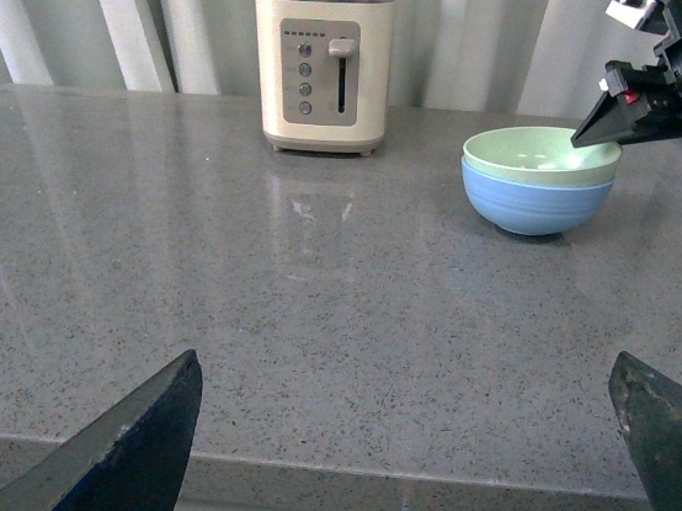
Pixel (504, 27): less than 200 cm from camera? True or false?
true
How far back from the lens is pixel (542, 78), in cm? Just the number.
76.6
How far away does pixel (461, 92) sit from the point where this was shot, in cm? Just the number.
79.5
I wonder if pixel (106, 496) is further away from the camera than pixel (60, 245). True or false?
false
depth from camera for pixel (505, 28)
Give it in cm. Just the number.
74.5
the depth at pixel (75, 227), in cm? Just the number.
44.7
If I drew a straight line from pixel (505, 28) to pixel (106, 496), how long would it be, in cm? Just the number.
82.6
